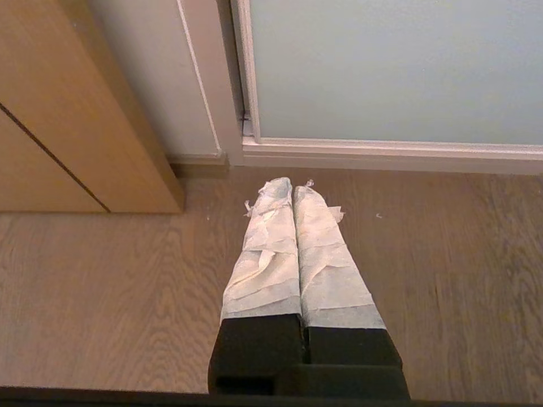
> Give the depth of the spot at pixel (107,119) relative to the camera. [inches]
approximately 19.1in
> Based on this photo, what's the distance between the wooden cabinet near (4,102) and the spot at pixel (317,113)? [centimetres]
approximately 49.5cm
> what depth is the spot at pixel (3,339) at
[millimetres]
approximately 697mm
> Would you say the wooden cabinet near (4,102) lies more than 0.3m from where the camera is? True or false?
true
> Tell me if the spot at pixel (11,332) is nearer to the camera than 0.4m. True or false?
false
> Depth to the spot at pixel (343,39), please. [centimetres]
approximately 54.3cm
